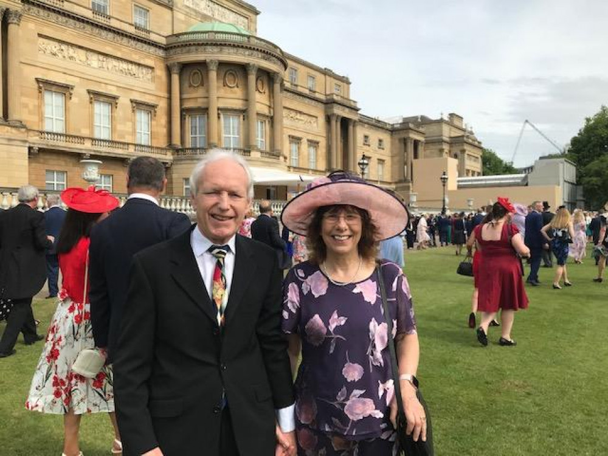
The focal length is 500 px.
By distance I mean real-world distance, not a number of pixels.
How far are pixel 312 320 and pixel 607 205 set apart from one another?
1649 cm

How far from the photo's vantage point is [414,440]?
2.37m

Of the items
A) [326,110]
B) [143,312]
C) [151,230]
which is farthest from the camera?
[326,110]

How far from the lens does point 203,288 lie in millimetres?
2189

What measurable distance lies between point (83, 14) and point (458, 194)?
123ft

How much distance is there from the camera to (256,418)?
7.38 ft

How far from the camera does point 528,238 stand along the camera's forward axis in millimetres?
14055

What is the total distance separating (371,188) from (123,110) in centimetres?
3055

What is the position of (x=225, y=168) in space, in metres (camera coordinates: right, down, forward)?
(-0.36, -0.27, 2.26)

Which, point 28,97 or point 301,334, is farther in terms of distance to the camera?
point 28,97

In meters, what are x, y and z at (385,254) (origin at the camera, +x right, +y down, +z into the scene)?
(1.05, 0.34, 6.50)

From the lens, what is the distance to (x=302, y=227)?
9.37 ft

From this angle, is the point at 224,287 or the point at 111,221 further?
the point at 111,221

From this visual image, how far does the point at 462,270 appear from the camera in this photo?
8500mm

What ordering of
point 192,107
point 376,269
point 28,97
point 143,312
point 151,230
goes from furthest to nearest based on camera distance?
point 192,107
point 28,97
point 151,230
point 376,269
point 143,312

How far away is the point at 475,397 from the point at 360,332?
3.48 metres

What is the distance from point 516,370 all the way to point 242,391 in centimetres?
502

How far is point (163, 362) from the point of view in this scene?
7.14 ft

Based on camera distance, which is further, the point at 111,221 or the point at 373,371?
the point at 111,221

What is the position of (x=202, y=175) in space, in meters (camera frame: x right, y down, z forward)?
(-0.46, -0.24, 2.27)

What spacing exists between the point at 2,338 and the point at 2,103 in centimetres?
2181

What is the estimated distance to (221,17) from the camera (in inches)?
1522

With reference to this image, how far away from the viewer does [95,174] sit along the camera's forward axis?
15891 millimetres
